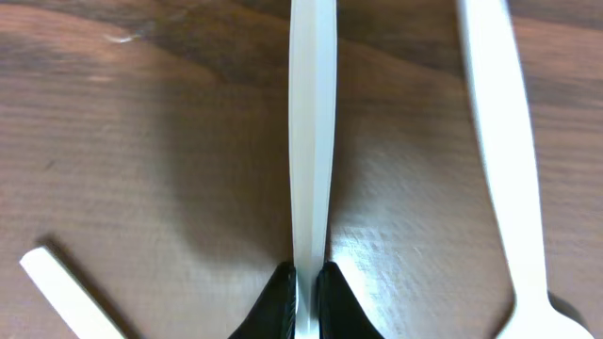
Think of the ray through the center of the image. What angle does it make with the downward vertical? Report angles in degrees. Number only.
20
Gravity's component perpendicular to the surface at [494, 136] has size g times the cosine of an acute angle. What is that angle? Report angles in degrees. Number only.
1
